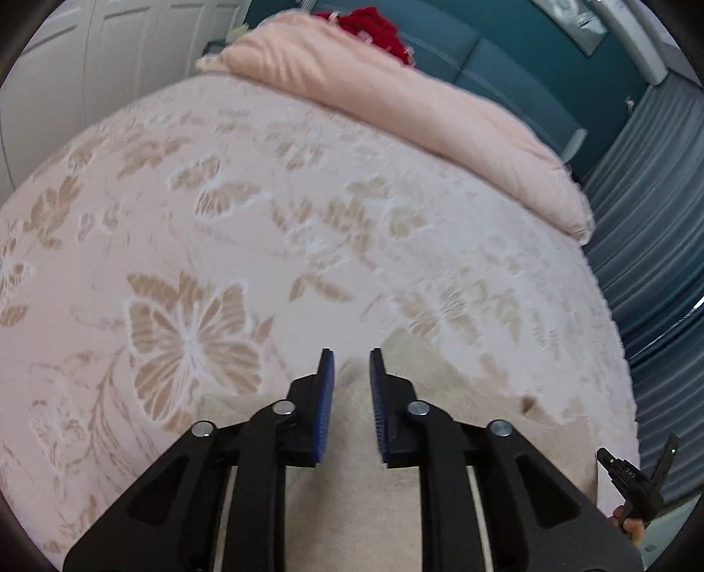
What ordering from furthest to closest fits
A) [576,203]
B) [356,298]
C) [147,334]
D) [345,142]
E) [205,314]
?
[576,203] > [345,142] > [356,298] > [205,314] > [147,334]

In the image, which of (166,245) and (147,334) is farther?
(166,245)

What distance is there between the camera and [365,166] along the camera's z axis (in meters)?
0.471

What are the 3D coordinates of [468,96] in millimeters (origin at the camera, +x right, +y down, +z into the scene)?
(496, -804, 860)

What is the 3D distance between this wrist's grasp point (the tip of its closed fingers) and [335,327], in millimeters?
129

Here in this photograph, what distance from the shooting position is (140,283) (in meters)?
0.191

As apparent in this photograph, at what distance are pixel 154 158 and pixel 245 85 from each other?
16.15 inches

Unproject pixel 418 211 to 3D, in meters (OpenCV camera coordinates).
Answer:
(0.118, -0.130, 0.451)

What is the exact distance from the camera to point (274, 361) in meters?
0.215

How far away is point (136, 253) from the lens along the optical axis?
0.202 m

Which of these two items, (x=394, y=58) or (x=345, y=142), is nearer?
(x=345, y=142)

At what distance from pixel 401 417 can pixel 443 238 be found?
0.404 meters

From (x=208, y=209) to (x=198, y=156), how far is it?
0.115 meters

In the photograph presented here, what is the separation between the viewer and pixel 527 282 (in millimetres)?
502

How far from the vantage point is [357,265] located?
1.035ft

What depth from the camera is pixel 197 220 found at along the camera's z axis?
255mm

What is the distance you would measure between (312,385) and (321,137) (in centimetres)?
50.7

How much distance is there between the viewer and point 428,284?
0.349 m

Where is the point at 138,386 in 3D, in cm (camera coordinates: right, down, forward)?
(-16.2, 7.7, 14.9)

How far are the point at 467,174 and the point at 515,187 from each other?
26.3cm

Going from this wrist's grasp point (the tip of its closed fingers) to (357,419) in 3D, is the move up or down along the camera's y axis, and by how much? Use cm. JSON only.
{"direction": "down", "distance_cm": 7.5}

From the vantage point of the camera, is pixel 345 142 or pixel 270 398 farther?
pixel 345 142

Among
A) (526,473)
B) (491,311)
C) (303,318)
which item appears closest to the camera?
(526,473)

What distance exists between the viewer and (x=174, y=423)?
5.88 inches

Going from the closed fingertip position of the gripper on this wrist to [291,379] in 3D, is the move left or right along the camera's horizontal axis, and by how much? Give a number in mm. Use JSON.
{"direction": "left", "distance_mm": 49}

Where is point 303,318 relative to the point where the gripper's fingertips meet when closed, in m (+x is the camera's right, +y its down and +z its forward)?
(-0.044, -0.005, 0.119)

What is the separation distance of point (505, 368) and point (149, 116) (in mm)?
716
